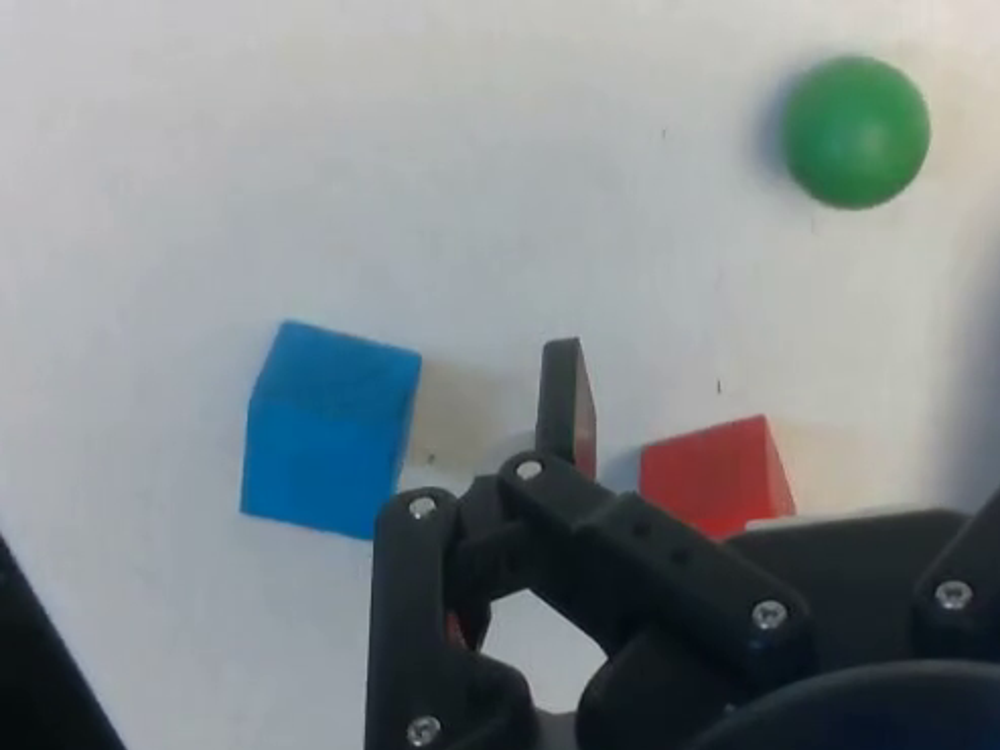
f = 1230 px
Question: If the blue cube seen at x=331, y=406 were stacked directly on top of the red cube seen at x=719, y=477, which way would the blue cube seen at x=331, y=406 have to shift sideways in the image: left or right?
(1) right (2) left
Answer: 1

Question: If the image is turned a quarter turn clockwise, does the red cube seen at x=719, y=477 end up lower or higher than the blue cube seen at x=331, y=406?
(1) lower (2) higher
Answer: 1

